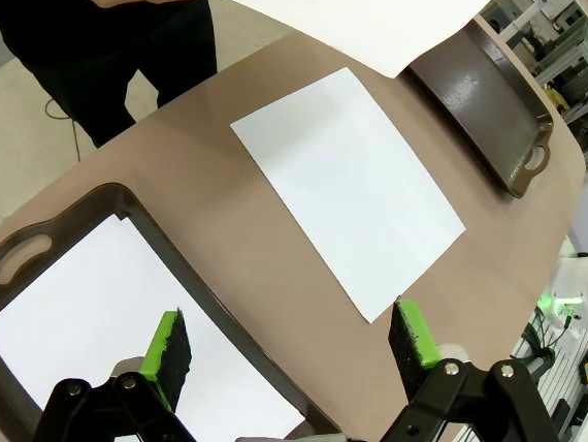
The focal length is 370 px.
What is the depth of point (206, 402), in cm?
34.7
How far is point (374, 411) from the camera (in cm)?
38.9
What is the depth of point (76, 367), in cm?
32.2
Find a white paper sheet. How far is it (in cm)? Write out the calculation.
Pixel: (343, 168)
Endpoints: (291, 95), (418, 277)
Span in the image = sqrt((418 - 291)**2 + (277 - 95)**2) = 222 px
Real span ~ 29.4 cm
Distance from the camera = focal length * real span / span in the image = 370 * 29.4 / 222 = 49.0 cm
